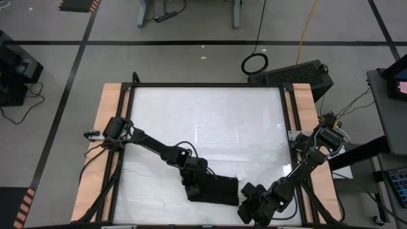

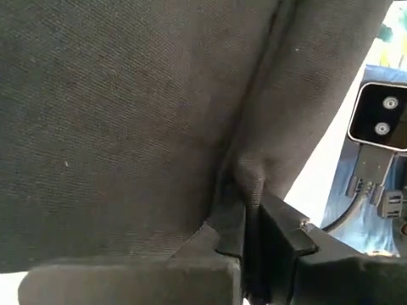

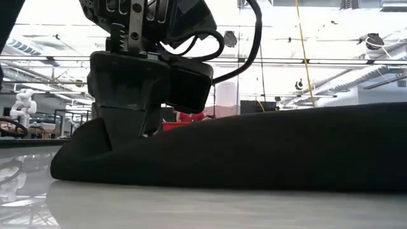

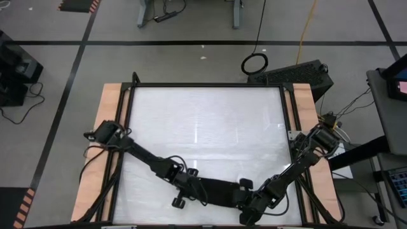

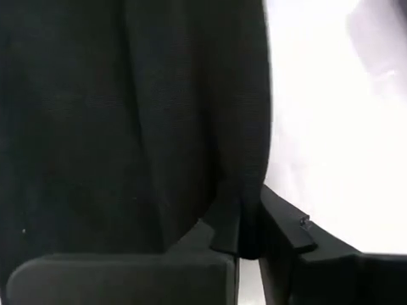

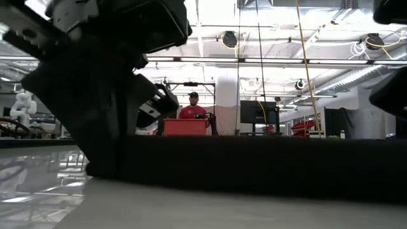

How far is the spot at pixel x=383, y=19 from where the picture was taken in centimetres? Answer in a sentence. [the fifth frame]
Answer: In camera coordinates, the spot at pixel x=383, y=19 has a depth of 13.5 centimeters.
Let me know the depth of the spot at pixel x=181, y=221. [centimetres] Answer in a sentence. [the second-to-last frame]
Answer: Judging by eye, the spot at pixel x=181, y=221 is 11.3 centimeters from the camera.
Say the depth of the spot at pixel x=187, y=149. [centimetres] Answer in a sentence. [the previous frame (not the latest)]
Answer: The distance between the camera and the spot at pixel x=187, y=149 comes out to 11.2 centimeters.
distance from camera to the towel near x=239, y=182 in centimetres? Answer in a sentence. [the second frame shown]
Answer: The depth at the towel near x=239, y=182 is 10.3 centimeters.
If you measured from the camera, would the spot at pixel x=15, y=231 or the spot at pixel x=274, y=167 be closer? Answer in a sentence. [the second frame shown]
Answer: Between the spot at pixel x=15, y=231 and the spot at pixel x=274, y=167, the lens is nearest to the spot at pixel x=15, y=231.
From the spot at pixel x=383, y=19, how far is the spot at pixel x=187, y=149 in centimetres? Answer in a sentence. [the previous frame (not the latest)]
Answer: The segment joining the spot at pixel x=383, y=19 and the spot at pixel x=187, y=149 has a length of 12.1 centimeters.
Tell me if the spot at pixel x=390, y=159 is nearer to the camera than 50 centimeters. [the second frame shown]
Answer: yes
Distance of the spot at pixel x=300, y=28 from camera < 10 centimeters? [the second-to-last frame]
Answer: no
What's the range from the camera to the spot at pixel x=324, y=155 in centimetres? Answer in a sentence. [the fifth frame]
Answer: In camera coordinates, the spot at pixel x=324, y=155 has a depth of 12.0 centimeters.
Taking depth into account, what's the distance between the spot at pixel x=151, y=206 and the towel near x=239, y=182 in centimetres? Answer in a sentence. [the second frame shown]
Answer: The actual distance between the spot at pixel x=151, y=206 and the towel near x=239, y=182 is close to 3.5 centimeters.
